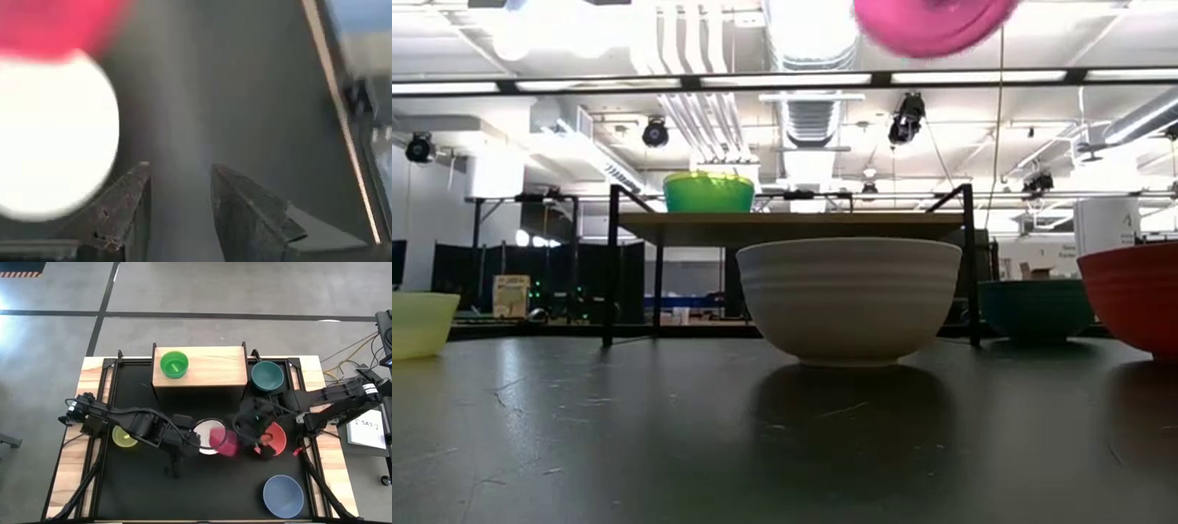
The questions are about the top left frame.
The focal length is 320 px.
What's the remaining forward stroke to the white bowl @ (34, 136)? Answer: Looks like 18.9 cm.
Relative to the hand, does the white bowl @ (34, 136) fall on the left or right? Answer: Going by the photo, left.
